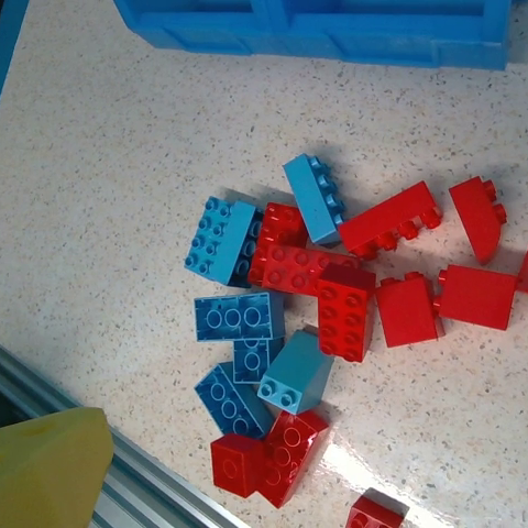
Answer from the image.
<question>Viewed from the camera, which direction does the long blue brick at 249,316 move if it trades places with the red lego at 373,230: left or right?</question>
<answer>right</answer>
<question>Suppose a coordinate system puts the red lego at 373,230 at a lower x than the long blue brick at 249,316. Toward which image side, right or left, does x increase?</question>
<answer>left</answer>
